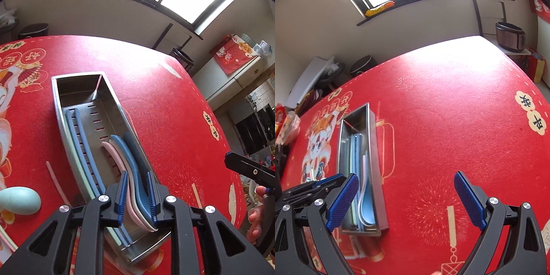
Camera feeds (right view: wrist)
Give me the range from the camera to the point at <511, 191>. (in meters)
0.148m
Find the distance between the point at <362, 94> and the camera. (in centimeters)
40.6cm
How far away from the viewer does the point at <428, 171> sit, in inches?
8.5in
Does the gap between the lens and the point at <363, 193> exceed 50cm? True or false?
False
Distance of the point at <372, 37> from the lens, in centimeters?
85.7cm
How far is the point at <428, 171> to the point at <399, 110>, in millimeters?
160mm
